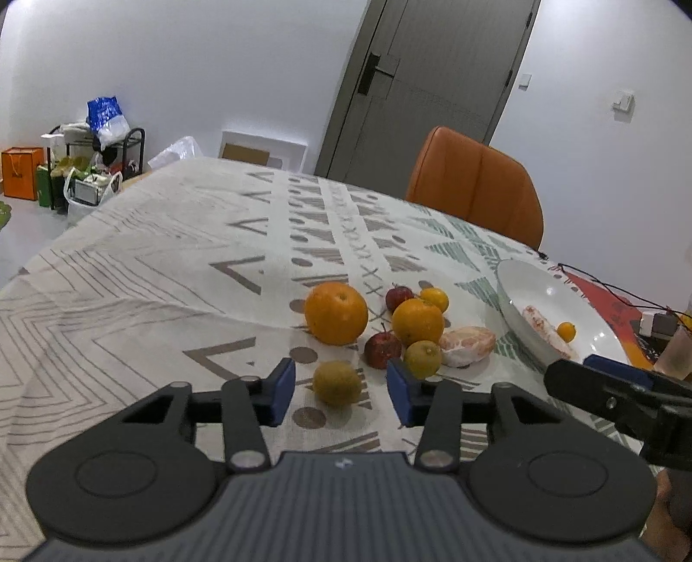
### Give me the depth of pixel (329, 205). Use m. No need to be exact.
Pixel (329, 205) sits about 0.41m away.

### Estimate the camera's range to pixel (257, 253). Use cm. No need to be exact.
The camera is 27cm from pixel (257, 253).

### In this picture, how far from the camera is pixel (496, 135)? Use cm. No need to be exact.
Close to 152cm.

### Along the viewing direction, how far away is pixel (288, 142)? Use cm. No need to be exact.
Around 152cm.

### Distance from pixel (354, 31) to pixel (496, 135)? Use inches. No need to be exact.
Around 38in.

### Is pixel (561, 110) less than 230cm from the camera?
Yes

